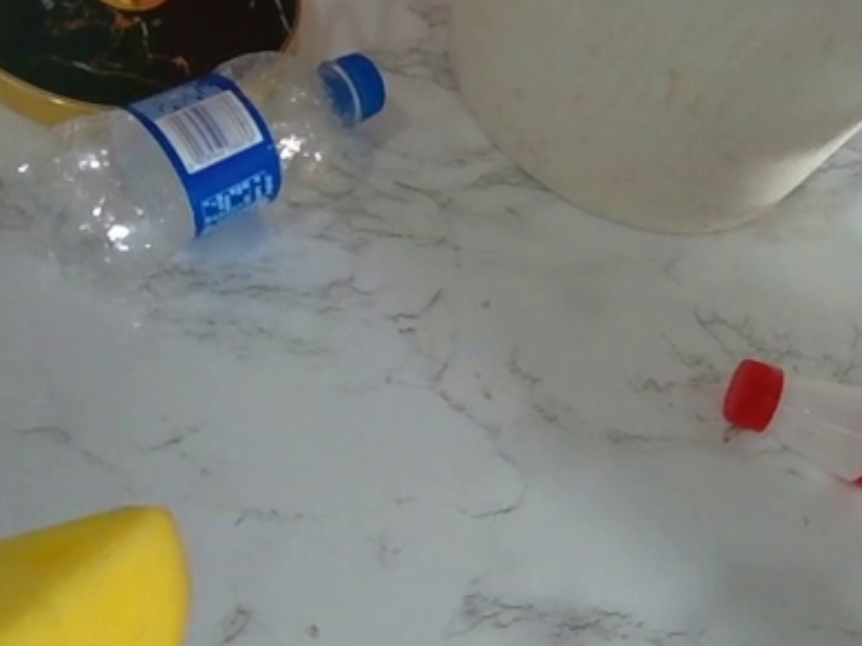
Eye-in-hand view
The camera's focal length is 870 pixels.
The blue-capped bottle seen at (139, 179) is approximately 2.1 in in width.
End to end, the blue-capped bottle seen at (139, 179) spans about 6.0 in.
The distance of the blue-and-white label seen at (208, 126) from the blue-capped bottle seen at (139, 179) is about 1.3 in.
